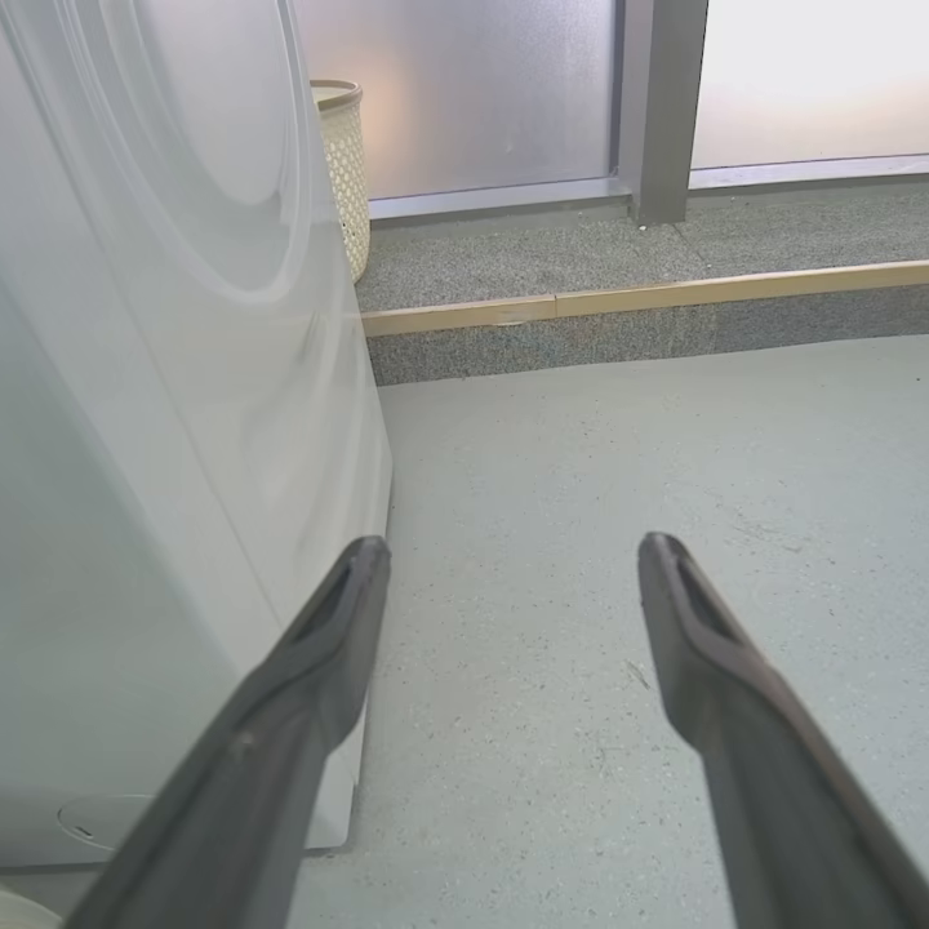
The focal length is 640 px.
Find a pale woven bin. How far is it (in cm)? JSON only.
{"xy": [336, 92], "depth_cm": 78.8}
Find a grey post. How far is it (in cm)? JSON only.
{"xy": [667, 105], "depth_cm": 94.9}
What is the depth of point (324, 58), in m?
0.935
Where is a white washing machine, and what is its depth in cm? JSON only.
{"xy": [43, 456], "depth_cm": 21.0}
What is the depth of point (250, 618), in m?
0.325
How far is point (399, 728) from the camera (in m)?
0.542
